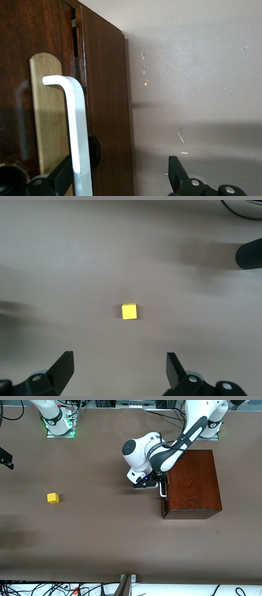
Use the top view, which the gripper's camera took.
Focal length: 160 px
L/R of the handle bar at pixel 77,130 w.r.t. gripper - left
